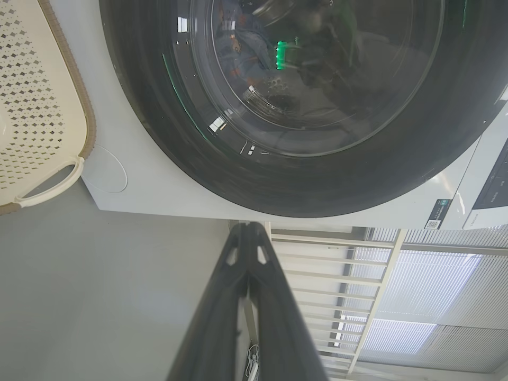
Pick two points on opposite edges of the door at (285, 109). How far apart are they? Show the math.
True size: about 44.2 cm
Opposite edges: (132, 109), (500, 109)
Apparent size = 500 - 132 = 368 px
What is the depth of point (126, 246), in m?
0.683
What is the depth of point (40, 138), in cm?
38.5
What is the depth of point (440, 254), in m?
1.374
